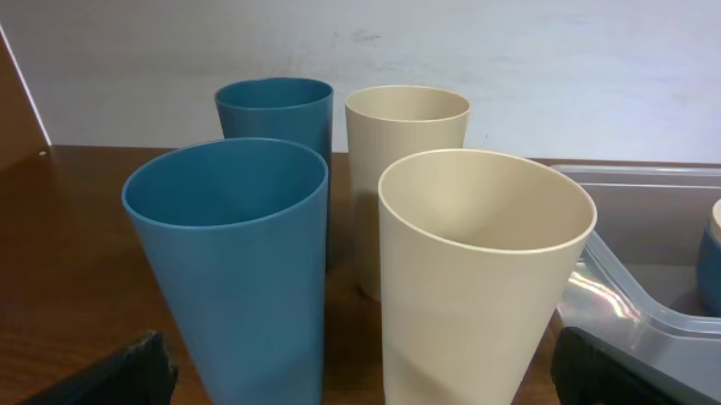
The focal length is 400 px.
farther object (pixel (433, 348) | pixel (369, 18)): pixel (369, 18)
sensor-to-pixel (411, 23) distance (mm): 549
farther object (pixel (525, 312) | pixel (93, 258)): pixel (93, 258)
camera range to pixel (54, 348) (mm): 305
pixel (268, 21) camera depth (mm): 565
